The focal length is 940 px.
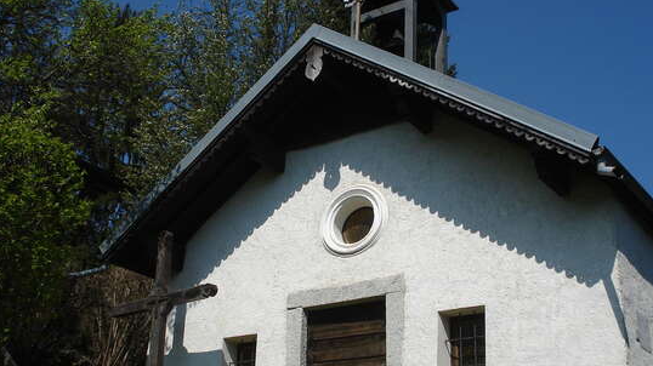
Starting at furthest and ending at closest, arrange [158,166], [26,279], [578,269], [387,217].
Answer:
1. [158,166]
2. [26,279]
3. [387,217]
4. [578,269]

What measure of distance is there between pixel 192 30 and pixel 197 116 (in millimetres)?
3845

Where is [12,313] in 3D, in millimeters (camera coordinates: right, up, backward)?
(-4621, -1922, -13901)

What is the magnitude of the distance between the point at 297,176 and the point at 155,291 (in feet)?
7.95

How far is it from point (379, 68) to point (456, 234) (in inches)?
85.6

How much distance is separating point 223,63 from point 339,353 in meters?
13.1

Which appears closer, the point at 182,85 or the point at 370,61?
the point at 370,61

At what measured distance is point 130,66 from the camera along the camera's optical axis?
89.5 ft

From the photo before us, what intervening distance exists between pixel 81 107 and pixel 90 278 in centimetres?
798

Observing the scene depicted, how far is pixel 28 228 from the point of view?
45.3 ft

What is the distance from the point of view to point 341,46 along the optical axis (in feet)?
38.4

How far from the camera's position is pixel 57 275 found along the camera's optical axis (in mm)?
14292

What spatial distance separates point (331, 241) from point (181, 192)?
2470 mm

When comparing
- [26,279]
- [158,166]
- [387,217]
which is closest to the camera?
[387,217]

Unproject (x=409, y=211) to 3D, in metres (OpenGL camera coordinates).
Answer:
(1.01, -0.35, -11.37)

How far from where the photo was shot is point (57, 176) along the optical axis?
14463 mm

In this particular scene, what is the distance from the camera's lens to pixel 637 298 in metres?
9.84

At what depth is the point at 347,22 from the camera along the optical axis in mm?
25464

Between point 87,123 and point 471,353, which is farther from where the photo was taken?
point 87,123

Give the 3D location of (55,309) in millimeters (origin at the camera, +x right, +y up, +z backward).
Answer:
(-5128, -2399, -17830)

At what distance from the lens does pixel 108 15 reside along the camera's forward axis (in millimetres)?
27552

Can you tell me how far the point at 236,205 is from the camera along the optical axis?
43.6 ft

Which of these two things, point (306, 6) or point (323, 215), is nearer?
point (323, 215)
